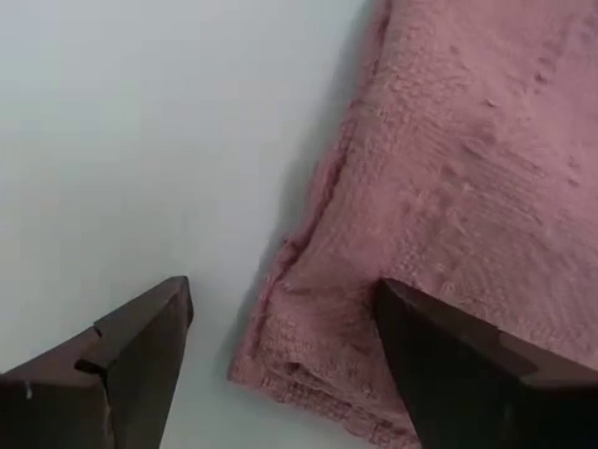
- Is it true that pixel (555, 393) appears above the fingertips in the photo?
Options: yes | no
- no
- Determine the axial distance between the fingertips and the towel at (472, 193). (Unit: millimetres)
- 11 millimetres
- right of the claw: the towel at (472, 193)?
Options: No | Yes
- Yes
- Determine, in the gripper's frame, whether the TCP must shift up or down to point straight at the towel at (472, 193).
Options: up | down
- up
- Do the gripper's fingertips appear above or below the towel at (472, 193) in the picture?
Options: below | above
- below
